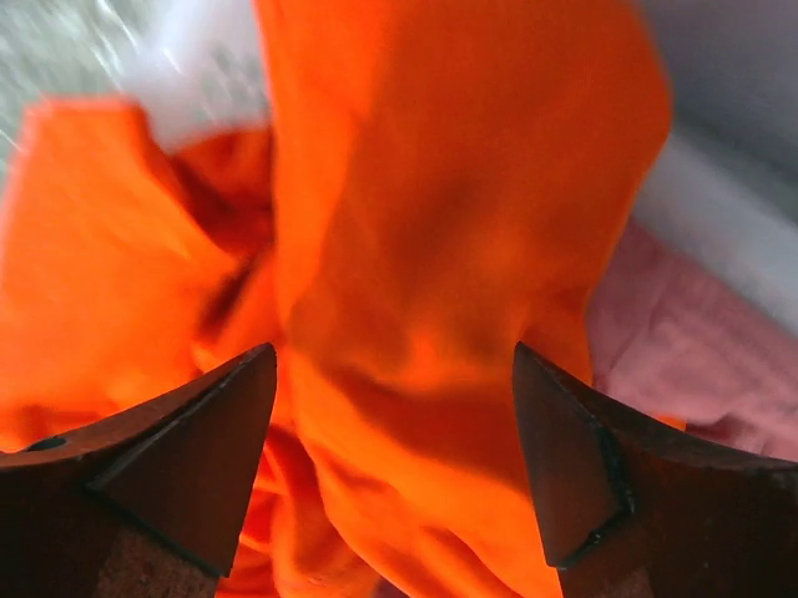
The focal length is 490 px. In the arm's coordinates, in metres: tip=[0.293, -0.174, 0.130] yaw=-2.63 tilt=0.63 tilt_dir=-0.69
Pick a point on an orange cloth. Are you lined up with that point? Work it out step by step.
Orange cloth: at (466, 146)
Going straight down, the gripper lands at: (391, 356)
Offset right in the picture ≈ 0.020 m
Offset up in the picture ≈ 0.061 m
Picture right, in the arm's axes = (cos(yaw), sin(yaw)) = (cos(-2.63), sin(-2.63)) = (-0.872, -0.490)
Picture up, in the arm's axes = (-sin(yaw), cos(yaw)) = (0.490, -0.872)
Move = offset right × picture right + offset up × picture up = 0.020 × (-0.872, -0.490) + 0.061 × (0.490, -0.872) = (0.012, -0.063) m
Target = tip + move = (0.293, -0.174) + (0.012, -0.063) = (0.305, -0.237) m
Distance to move = √(0.012² + (-0.063)²) = 0.064 m
Lined up (within 0.02 m)? 0.064 ≥ 0.02, so no
